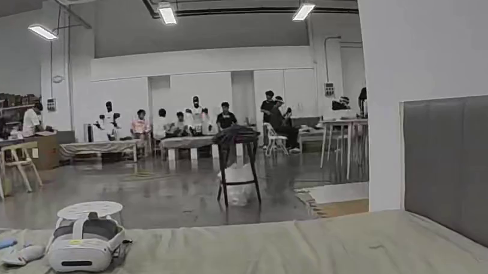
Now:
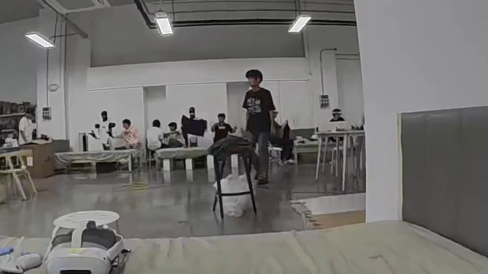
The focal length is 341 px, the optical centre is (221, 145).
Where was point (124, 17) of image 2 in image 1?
[127, 8]
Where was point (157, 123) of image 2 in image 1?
[162, 113]
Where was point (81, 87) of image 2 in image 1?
[85, 78]
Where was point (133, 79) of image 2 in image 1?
[138, 69]
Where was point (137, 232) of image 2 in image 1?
[140, 222]
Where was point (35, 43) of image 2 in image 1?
[38, 35]
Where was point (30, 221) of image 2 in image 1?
[36, 213]
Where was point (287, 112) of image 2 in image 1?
[292, 100]
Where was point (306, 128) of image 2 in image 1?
[311, 116]
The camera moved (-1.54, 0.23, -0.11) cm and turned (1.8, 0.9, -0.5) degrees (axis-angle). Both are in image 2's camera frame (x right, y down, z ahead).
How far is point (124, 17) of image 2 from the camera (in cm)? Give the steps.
Same point in image 1: (127, 8)
Lens distortion: too large to triangulate
Depth by eye ≈ 756.4 cm
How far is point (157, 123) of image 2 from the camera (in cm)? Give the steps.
Same point in image 1: (162, 113)
Lens distortion: small
Corrected for the turn = (162, 113) rotated by (-1.8, -0.9, 0.5) degrees = (157, 123)
Shift in x = 157 − 157 = 0 px, too small to triangulate
Depth by eye ≈ 719.8 cm
